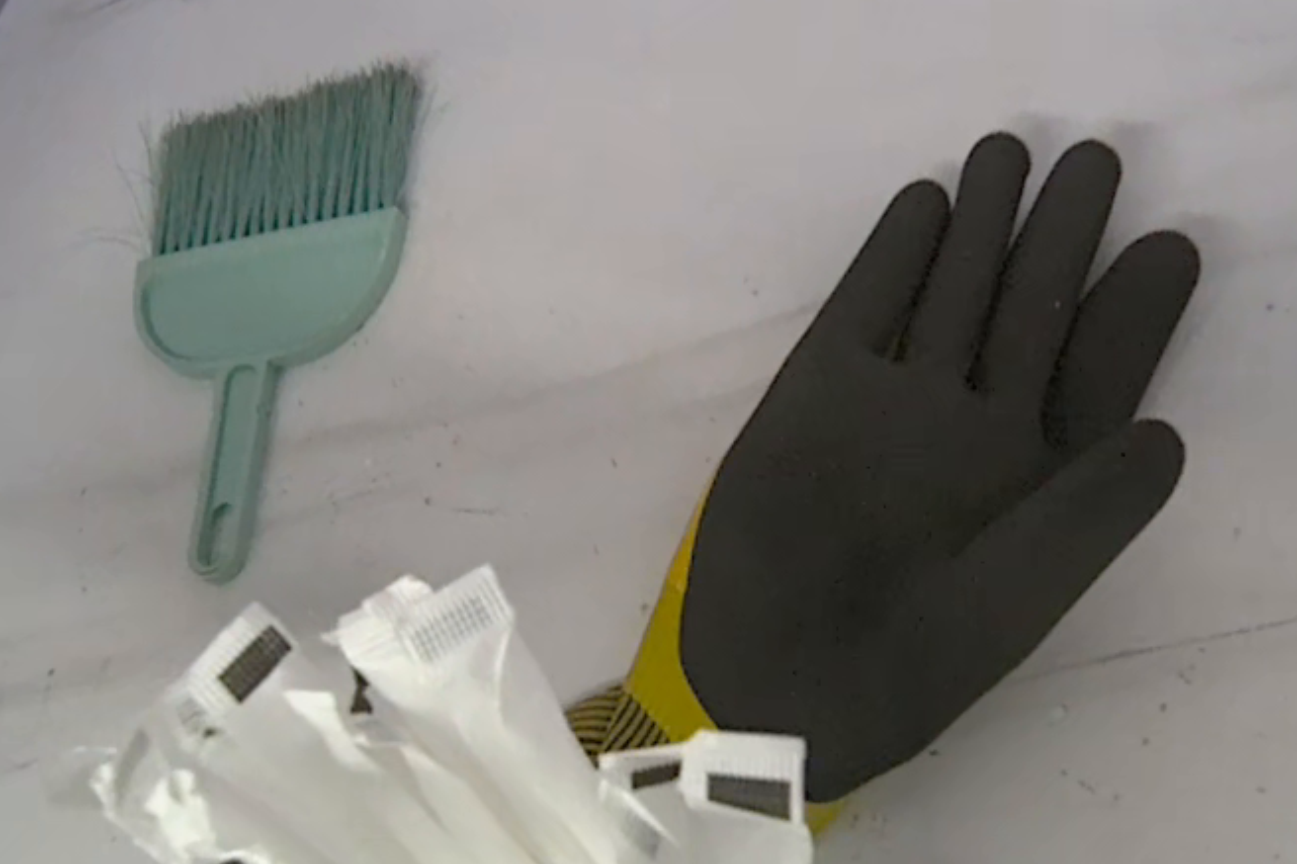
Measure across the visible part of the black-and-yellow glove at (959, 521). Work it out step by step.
Actual size ≈ 10.6 cm
Endpoints: (766, 394), (1076, 599)
Size in the image = √((1076 − 766)² + (599 − 394)²) = 372 px
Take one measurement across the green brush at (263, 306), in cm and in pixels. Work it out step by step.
Actual size ≈ 18.9 cm
Endpoints: (229, 577), (291, 93)
Size in the image = √((291 − 229)² + (577 − 93)²) = 488 px
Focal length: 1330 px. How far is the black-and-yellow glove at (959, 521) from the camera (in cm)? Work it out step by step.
Distance from the camera = focal length × actual size ÷ size in the image = 1330 × 10.6 ÷ 372 = 37.9 cm
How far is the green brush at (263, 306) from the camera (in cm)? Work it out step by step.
Distance from the camera = focal length × actual size ÷ size in the image = 1330 × 18.9 ÷ 488 = 51.5 cm
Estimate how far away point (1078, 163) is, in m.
0.377
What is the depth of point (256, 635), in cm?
18.3
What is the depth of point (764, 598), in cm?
37.2
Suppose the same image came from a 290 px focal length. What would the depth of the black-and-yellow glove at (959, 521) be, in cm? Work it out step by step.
Distance from the camera = focal length × actual size ÷ size in the image = 290 × 10.6 ÷ 372 = 8.3 cm
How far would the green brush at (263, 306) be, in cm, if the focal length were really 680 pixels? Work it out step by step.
Distance from the camera = focal length × actual size ÷ size in the image = 680 × 18.9 ÷ 488 = 26.3 cm
